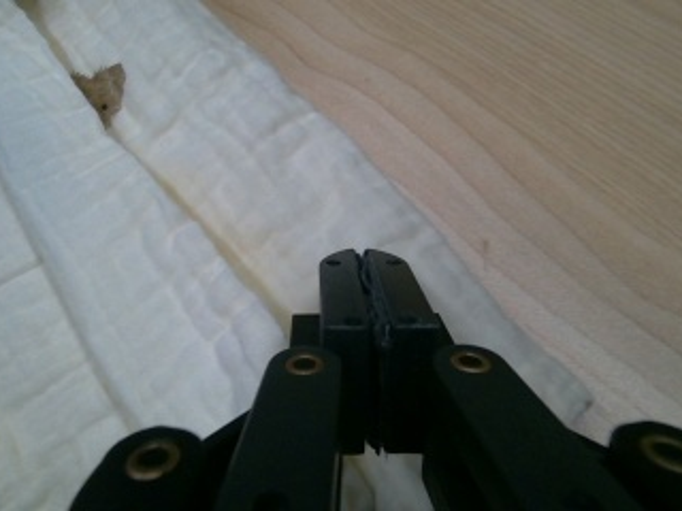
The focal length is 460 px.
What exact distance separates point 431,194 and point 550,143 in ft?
0.140

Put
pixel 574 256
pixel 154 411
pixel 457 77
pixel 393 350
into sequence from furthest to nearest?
pixel 457 77 → pixel 574 256 → pixel 154 411 → pixel 393 350

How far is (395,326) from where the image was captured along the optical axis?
74 millimetres

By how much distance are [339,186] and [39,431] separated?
0.100 m

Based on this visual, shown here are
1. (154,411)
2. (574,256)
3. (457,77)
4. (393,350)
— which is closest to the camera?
(393,350)

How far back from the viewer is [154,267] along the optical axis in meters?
0.127

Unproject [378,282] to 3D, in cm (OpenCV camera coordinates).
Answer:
(0.7, 0.5, 8.9)

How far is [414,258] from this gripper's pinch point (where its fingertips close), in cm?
1.9

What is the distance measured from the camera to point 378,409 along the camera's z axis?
79 mm

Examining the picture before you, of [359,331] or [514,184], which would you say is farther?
[514,184]

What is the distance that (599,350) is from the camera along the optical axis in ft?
0.395

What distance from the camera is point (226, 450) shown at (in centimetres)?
6.3

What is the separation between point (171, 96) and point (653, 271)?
166 millimetres

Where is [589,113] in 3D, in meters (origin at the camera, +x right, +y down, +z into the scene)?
(0.081, -0.046, 0.154)

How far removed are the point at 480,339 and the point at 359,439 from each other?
39mm

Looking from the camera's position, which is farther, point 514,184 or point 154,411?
point 514,184

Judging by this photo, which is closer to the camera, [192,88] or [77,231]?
[77,231]

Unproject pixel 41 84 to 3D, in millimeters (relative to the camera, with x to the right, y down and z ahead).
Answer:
(-115, -66, 171)

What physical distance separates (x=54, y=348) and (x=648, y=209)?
169mm

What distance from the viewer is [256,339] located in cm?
10.7

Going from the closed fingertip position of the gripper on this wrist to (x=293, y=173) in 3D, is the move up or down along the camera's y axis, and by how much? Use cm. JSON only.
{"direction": "up", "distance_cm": 3.2}

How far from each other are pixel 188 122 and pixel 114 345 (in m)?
0.087

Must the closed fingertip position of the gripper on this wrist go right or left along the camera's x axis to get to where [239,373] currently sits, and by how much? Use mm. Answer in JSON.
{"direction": "left", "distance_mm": 26}

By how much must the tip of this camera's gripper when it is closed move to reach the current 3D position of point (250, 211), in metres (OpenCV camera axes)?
(-0.031, -0.020, 0.026)

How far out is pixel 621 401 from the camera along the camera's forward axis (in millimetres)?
115

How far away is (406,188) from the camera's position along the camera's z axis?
14.6 cm

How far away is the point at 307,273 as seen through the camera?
12.1 cm
